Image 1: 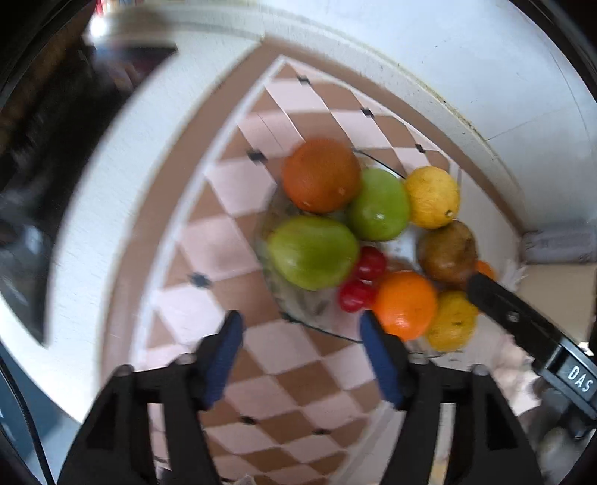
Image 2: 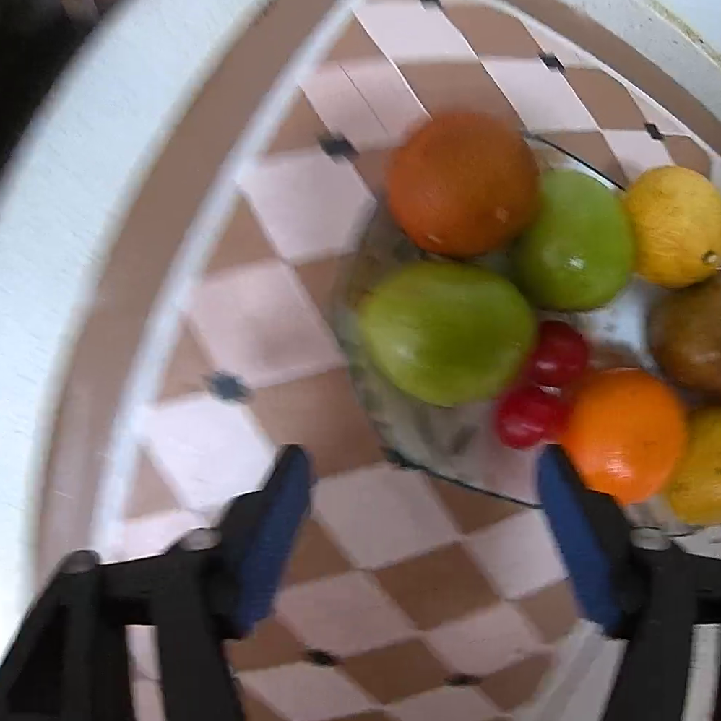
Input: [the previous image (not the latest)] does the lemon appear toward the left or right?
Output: right
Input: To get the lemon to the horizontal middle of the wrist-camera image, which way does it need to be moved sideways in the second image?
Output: left
